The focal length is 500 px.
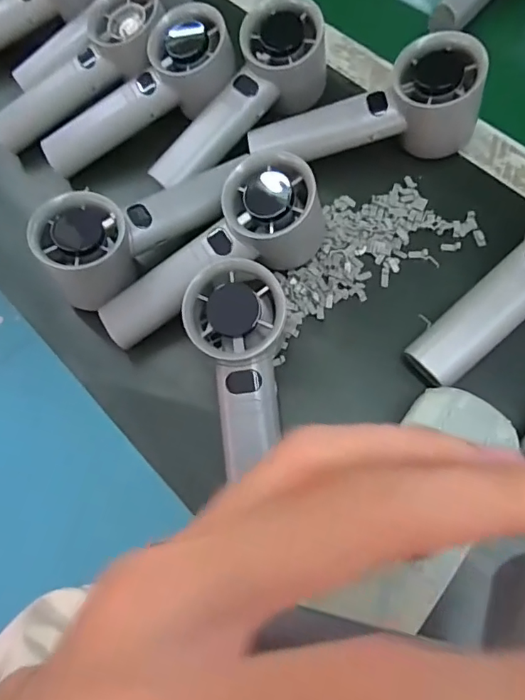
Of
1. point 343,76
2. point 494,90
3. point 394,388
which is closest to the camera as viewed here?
point 394,388

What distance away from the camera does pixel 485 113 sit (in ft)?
3.461

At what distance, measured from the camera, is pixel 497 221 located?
339mm

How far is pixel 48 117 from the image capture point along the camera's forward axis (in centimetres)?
38.5

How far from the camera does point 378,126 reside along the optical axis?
0.334 meters

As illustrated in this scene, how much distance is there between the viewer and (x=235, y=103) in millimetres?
353

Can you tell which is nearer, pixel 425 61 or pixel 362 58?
pixel 425 61

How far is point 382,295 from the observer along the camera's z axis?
332mm

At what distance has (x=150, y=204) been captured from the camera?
1.087 feet

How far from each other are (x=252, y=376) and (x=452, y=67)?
0.236 meters

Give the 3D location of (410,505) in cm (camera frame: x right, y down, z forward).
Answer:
(2.8, 2.9, 9.3)

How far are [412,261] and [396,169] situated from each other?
0.075 metres

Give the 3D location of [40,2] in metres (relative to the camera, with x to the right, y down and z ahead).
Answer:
(-0.181, -0.284, 0.408)

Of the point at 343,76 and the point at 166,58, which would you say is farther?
the point at 343,76

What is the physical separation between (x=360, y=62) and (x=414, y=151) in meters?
0.105

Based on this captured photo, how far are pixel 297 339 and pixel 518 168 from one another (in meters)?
0.203

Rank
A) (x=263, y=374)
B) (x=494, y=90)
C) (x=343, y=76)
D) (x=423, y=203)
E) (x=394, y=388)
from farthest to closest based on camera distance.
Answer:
(x=494, y=90)
(x=343, y=76)
(x=423, y=203)
(x=394, y=388)
(x=263, y=374)

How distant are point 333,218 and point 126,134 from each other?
0.169 m

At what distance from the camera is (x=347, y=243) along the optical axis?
1.121ft

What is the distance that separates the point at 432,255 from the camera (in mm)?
334

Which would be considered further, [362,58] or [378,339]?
[362,58]

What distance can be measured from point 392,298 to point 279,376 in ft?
0.300

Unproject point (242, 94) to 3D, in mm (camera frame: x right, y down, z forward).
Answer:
(-14, -181, 353)
